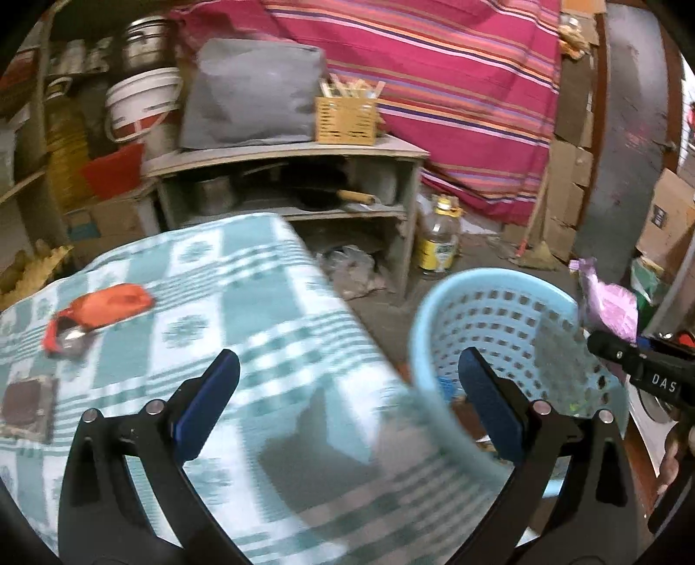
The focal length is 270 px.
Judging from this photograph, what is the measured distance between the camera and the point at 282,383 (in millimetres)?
189

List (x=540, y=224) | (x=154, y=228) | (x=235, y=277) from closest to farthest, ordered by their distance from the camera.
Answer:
(x=235, y=277) → (x=154, y=228) → (x=540, y=224)

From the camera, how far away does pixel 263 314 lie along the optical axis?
0.246 m

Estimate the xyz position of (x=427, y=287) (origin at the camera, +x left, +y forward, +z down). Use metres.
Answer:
(-0.326, 1.064, 0.044)

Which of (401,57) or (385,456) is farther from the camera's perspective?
(401,57)

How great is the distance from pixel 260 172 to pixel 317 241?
0.338 metres

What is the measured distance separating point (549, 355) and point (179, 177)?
97.1 centimetres

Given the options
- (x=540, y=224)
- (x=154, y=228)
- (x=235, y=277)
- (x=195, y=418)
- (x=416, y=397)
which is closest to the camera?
(x=195, y=418)

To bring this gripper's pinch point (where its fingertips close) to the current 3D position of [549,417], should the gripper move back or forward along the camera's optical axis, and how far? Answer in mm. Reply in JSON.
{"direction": "back", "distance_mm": 75}

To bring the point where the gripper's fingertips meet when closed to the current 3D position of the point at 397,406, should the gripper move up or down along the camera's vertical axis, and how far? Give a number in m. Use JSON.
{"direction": "down", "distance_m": 0.056}

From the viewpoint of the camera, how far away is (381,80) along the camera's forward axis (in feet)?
2.598

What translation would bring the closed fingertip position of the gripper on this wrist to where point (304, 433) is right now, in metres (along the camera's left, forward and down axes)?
(0.028, 0.026, 0.070)

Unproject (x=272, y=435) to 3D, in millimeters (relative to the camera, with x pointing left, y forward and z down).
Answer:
(51, 154, 108)

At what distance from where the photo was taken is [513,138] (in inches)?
39.14

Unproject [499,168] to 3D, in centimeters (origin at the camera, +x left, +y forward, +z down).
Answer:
(-74.7, 108.9, -53.1)

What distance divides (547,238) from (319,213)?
137.2 centimetres

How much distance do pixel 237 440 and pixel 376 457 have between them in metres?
0.094

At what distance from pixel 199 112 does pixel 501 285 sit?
3.061 ft

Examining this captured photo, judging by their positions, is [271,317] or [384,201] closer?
[271,317]

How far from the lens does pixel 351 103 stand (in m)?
0.584

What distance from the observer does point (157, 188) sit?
591mm

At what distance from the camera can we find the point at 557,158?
107.7 cm

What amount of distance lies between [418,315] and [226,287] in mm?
204

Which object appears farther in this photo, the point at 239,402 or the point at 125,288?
the point at 125,288

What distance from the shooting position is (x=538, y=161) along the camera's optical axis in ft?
3.584

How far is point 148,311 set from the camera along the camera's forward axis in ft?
0.798

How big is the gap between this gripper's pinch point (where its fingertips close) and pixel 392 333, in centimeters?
77.5
